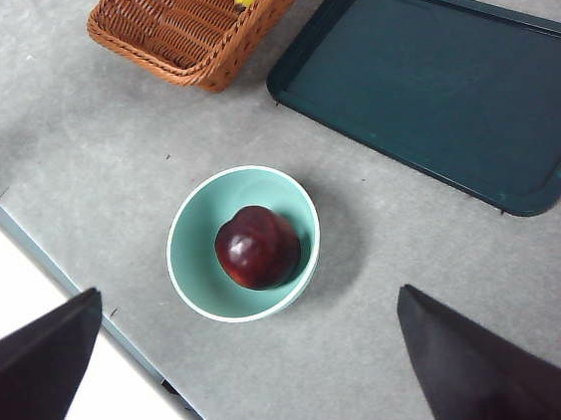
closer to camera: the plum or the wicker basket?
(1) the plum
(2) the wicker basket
(1)
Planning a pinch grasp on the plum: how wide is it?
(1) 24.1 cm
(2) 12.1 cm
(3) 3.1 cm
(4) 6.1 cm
(4)
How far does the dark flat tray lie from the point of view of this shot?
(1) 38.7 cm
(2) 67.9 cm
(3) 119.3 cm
(1)
